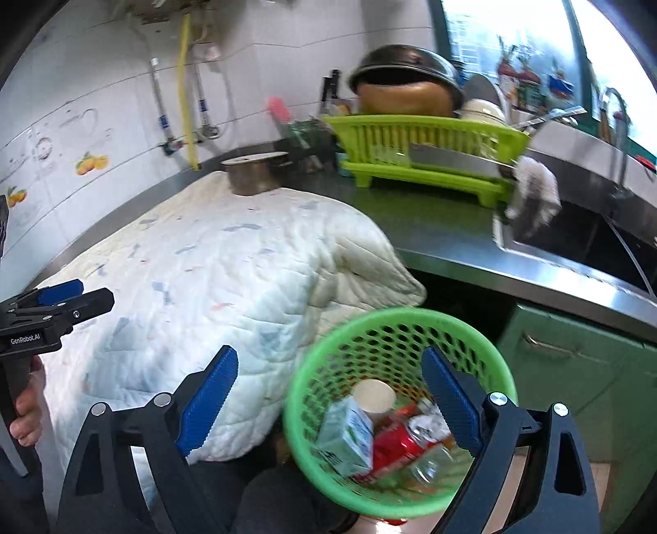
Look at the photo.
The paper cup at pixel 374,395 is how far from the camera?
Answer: Approximately 37.7 cm.
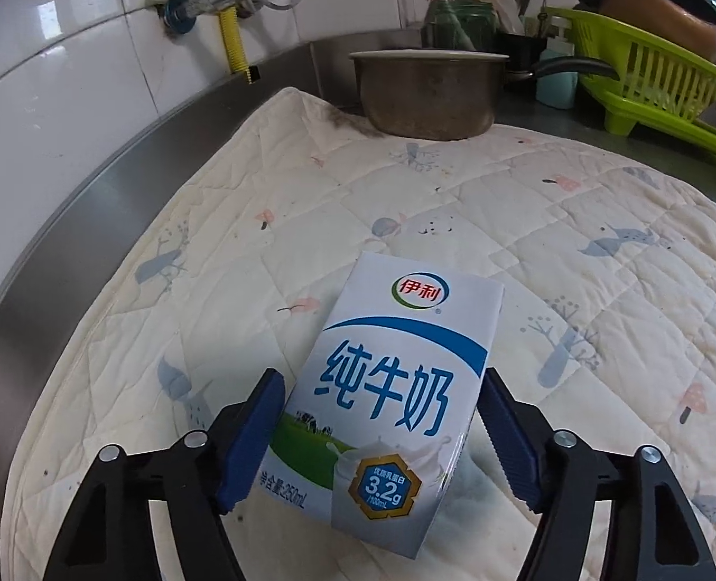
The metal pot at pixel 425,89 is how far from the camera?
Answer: Approximately 27.6 cm.
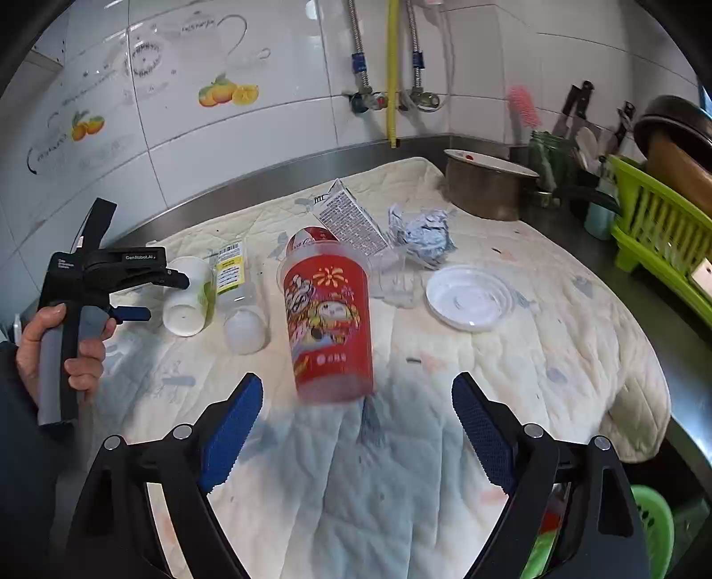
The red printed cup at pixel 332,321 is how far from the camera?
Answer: Approximately 19.2 cm.
